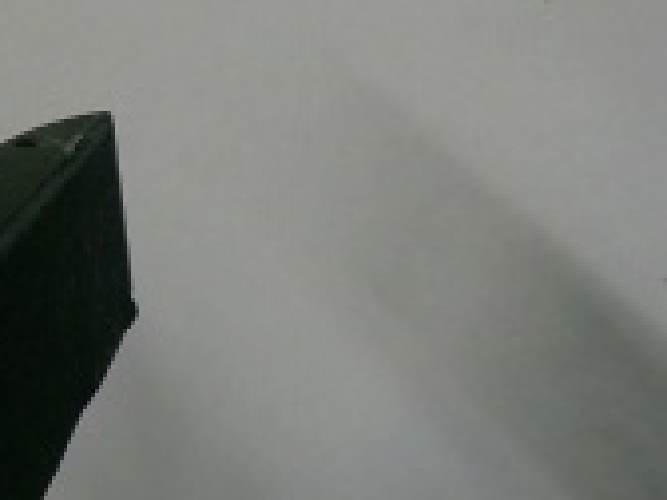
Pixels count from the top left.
(1) Would the surface at (653, 303) be farther from the viewpoint than the surface at (13, 9)?
(A) No
(B) Yes
Solution: A
(2) Would the surface at (581, 450) be farther from the viewpoint than the surface at (224, 208)?
(A) No
(B) Yes
Solution: A
(3) What's the depth to the surface at (224, 351)?
(A) 0.220 m
(B) 0.151 m
(C) 0.103 m
(D) 0.071 m
Solution: B
(4) is the surface at (383, 85) further away than 0.34 m from cam
(A) No
(B) Yes
Solution: A
(5) What's the camera's distance to the surface at (283, 77)?
(A) 0.167 m
(B) 0.275 m
Solution: A
